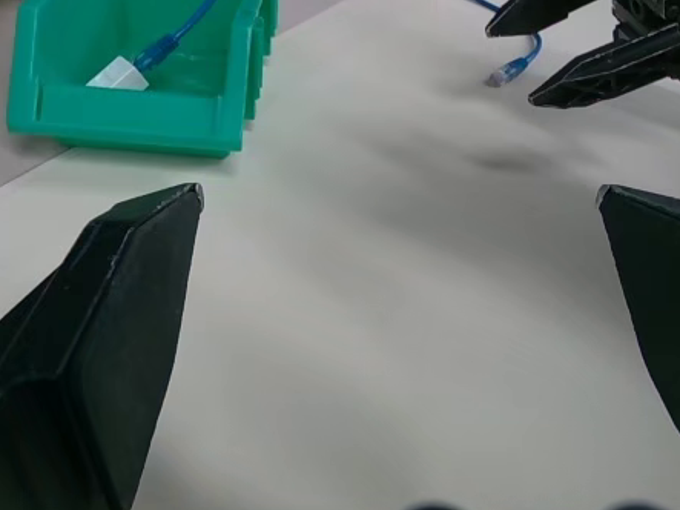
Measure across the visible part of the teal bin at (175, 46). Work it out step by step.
Actual size ≈ 12.8 cm
Opposite edges: (16, 31), (267, 55)
Apparent size = √((267 − 16)² + (55 − 31)²) = 252 px
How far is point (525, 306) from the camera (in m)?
0.277
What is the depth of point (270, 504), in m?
0.196
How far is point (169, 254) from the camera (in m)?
0.088
